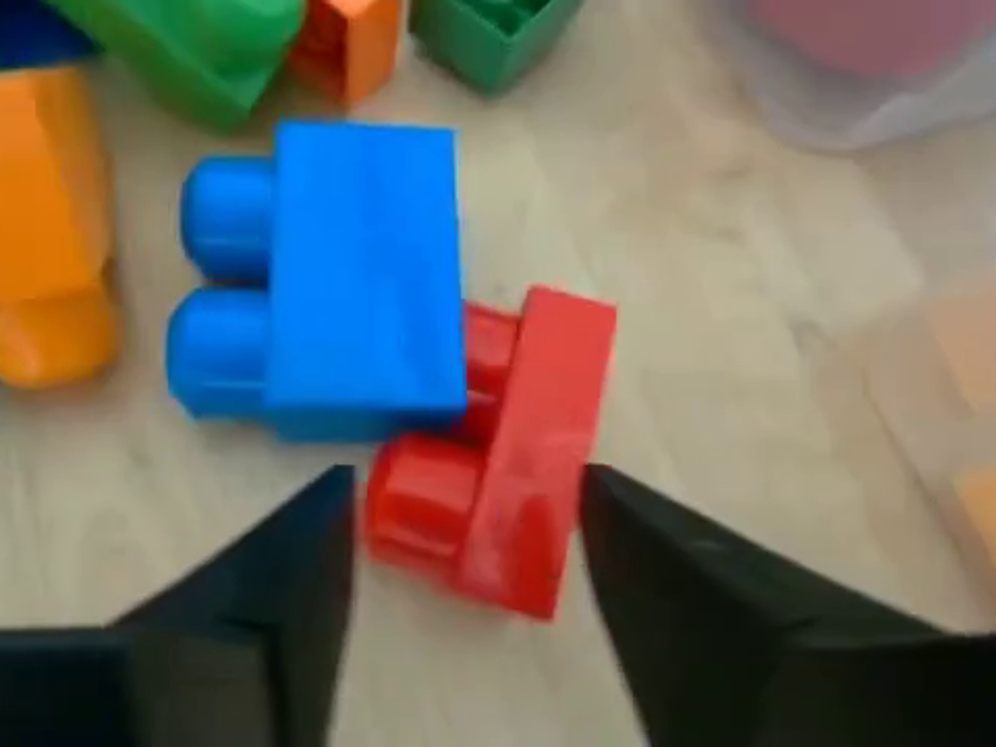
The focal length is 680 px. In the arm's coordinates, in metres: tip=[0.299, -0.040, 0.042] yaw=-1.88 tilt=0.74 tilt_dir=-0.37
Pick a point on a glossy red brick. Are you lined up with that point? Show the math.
Glossy red brick: pixel (494, 482)
Going straight down, the gripper lands at: (456, 506)
Offset right in the image ≈ 0.007 m
Offset up in the image ≈ 0.004 m
Image right, in the arm's axes = (cos(yaw), sin(yaw)) = (cos(-1.88), sin(-1.88)) = (-0.304, -0.953)
Image up, in the arm's axes = (-sin(yaw), cos(yaw)) = (0.953, -0.304)
Move = offset right × image right + offset up × image up = 0.007 × (-0.304, -0.953) + 0.004 × (0.953, -0.304) = (0.002, -0.008) m
Target = tip + move = (0.299, -0.040) + (0.002, -0.008) = (0.301, -0.048) m
Distance to move = √(0.002² + (-0.008)²) = 0.008 m
Lined up (within 0.02 m)? 0.008 < 0.02, so yes
